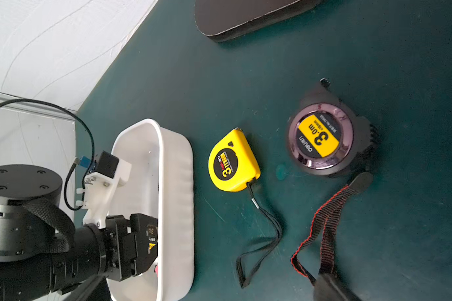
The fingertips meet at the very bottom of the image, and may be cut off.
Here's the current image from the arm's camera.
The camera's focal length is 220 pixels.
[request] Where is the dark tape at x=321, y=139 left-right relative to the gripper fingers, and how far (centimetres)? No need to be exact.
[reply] 9 to the right
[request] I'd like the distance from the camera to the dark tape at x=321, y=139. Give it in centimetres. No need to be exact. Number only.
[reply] 17
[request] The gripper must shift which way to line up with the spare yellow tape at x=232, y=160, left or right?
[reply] right
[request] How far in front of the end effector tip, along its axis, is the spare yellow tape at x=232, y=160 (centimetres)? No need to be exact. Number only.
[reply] 16
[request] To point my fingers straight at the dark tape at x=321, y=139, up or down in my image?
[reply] up
